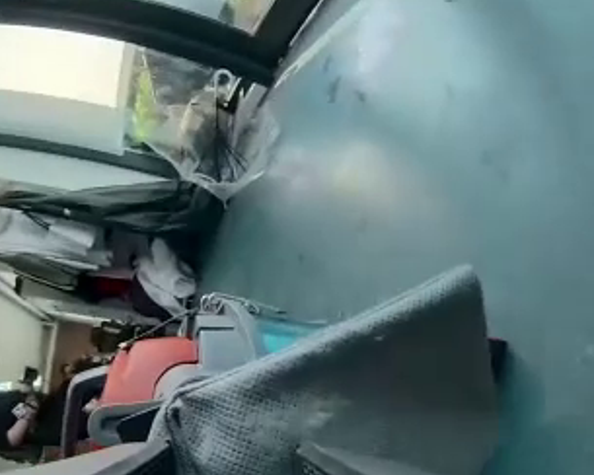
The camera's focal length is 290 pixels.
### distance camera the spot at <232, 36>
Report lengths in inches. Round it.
44 in

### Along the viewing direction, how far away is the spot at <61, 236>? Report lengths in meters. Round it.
1.29 m

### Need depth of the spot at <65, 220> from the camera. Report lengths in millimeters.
1301 mm

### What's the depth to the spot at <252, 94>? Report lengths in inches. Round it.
51 in

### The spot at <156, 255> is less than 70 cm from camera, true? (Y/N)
N

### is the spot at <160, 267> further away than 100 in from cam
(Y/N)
N

